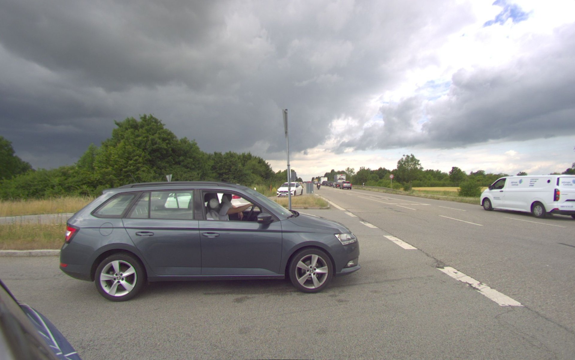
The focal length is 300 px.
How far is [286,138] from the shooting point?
811 cm

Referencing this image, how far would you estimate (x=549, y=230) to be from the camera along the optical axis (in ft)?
31.5

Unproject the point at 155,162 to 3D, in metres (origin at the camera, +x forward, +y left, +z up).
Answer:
(34.56, 14.79, 1.90)

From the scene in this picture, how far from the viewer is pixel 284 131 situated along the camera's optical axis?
8.00 meters

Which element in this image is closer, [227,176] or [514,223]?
[514,223]

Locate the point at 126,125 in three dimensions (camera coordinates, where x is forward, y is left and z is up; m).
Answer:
(35.74, 18.70, 6.24)

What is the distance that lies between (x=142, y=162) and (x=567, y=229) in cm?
3375

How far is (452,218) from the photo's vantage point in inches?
486

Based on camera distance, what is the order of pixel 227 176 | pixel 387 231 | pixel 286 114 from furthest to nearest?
pixel 227 176
pixel 387 231
pixel 286 114

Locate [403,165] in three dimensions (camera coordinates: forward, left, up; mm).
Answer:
(52475, -21153, 2324)

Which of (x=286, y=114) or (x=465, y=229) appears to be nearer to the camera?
(x=286, y=114)

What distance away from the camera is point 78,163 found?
109 ft

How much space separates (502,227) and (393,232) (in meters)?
4.36

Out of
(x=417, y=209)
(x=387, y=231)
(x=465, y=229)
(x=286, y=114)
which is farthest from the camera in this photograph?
(x=417, y=209)

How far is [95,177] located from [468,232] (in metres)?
31.5

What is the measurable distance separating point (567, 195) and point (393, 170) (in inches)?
1324

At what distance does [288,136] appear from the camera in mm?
8098

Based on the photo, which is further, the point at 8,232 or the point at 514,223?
the point at 514,223

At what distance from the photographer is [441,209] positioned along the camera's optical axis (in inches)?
679

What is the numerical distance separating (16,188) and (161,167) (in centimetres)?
1275

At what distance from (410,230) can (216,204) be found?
6.91m

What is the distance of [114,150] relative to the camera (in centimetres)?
3240

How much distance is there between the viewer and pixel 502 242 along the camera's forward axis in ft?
24.4
